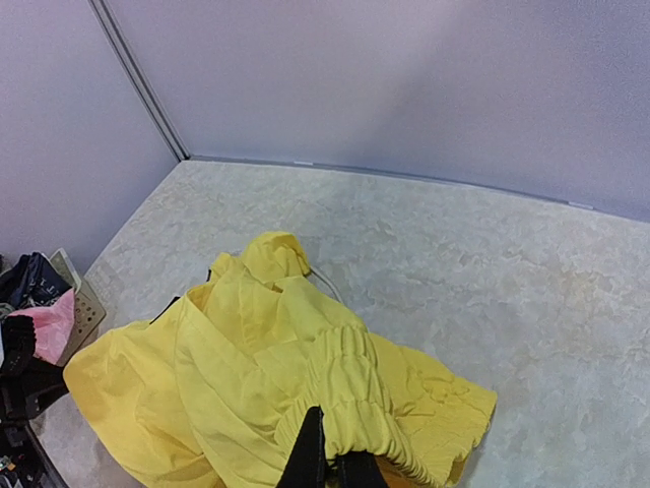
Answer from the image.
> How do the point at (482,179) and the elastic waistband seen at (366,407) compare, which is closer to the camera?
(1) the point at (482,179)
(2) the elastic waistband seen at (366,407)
(2)
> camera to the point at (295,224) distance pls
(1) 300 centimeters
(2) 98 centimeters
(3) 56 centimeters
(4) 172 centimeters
(3)
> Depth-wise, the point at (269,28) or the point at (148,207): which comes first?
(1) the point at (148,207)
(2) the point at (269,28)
(2)
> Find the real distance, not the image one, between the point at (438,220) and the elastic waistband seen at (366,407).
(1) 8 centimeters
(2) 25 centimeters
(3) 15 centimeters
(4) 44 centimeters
(4)
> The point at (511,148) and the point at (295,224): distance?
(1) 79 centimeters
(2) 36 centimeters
(2)
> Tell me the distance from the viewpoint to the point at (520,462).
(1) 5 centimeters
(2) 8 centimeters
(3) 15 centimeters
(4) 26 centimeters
(4)
